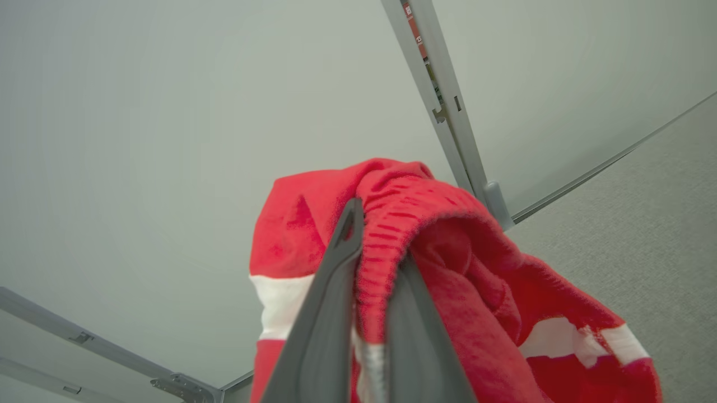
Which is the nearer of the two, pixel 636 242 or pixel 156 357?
pixel 636 242

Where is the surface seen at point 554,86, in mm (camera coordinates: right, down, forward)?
(434, -233, 591)

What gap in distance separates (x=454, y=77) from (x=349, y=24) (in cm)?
22.8

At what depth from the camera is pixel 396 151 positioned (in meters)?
0.593

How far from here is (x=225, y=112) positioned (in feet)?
1.592

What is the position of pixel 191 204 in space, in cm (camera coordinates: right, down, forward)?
(-34.2, 2.6, 55.8)

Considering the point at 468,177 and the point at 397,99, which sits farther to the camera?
the point at 468,177

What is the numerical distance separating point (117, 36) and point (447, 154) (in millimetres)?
629

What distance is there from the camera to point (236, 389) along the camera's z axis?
2.776 feet

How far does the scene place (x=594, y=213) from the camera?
1.289ft

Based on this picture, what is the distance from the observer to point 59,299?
598 mm

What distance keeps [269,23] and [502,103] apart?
0.485m

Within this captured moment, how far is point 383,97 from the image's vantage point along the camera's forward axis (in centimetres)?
53.1

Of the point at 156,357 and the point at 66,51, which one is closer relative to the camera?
the point at 66,51

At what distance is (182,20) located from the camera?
0.404m

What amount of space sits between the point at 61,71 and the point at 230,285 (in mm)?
525

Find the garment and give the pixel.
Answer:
(464, 314)

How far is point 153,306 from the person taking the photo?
0.664m
